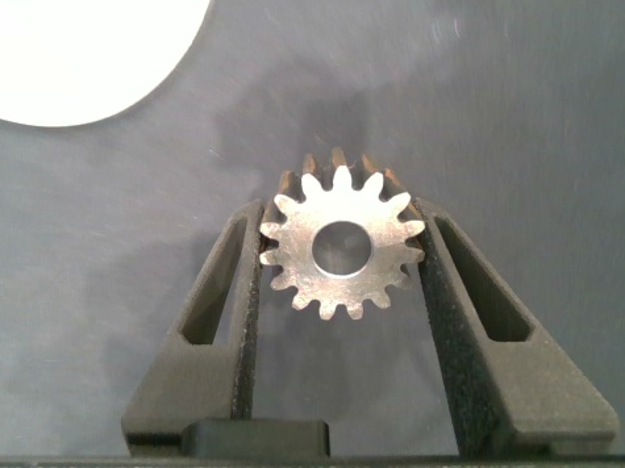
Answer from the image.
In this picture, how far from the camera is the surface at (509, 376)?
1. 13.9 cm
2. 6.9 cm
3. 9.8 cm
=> 2
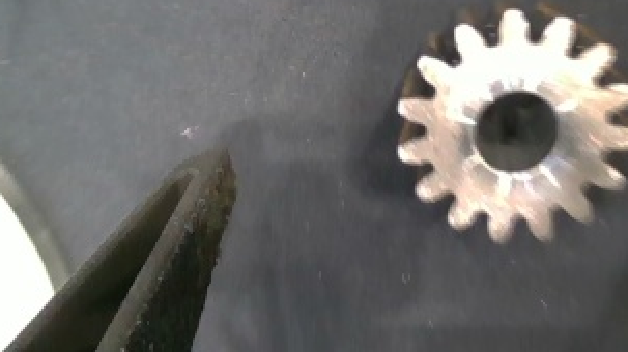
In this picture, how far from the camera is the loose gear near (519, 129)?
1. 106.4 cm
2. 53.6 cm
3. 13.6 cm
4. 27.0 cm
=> 3
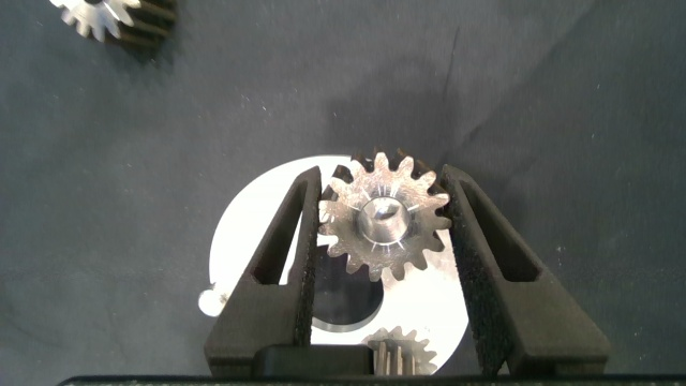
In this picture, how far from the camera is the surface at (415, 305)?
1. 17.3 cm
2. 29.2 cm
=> 1
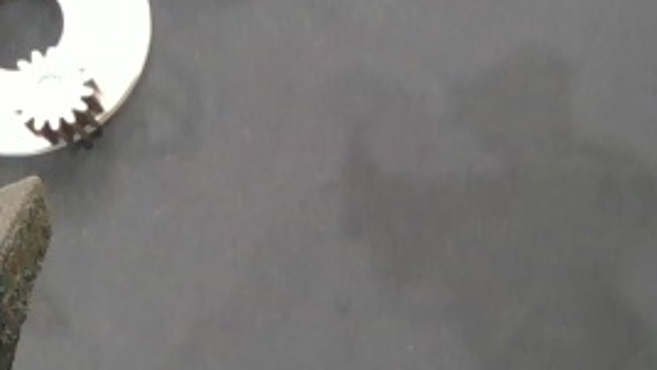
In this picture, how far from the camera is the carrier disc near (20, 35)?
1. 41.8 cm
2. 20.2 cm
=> 1
